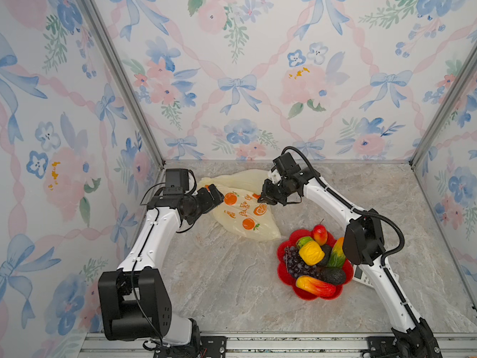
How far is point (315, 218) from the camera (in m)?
1.055
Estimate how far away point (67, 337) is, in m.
0.703
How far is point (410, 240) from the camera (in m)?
0.992
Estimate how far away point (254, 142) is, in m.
1.204
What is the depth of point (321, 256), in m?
0.846
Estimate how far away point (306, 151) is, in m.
1.248
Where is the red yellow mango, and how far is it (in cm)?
(311, 284), 81.0 cm
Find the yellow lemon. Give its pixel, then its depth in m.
(312, 253), 0.833 m
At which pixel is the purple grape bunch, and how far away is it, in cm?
(295, 264), 88.3 cm
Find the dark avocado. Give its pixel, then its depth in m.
(335, 275), 0.829 m
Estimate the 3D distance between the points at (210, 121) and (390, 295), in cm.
90.6
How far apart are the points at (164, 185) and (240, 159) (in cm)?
36.2
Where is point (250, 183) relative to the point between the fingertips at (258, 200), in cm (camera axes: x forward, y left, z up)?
6.2, 3.7, 6.4
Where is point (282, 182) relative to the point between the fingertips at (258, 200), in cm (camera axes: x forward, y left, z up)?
-12.1, -8.6, 6.4
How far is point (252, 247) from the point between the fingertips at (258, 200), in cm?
17.4
